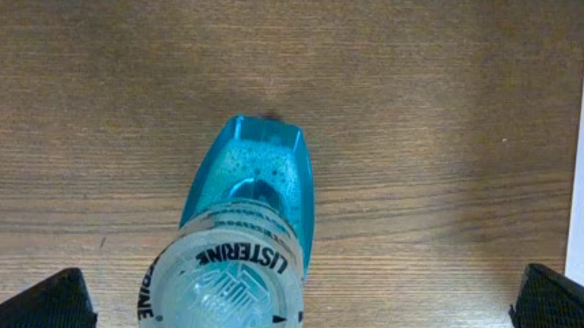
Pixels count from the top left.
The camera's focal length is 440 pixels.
(1) How far is pixel (27, 210) from me, looking through this camera (m)? Answer in a sentence.
Solution: I'd say 0.261 metres.
(2) how far is it pixel (312, 86) to pixel (27, 210)
Answer in m. Tell me briefly.
Solution: Roughly 0.179 metres.
(3) Find the depth of pixel (312, 86). Answer in m. Answer in a sentence.
Solution: The depth is 0.254 metres.
(4) Quick one: depth of pixel (404, 191) (m)? Tell me briefly.
Solution: Around 0.257 metres.
(5) Is pixel (467, 217) out past 0.15 metres from the camera? (yes/no)
Solution: Yes.
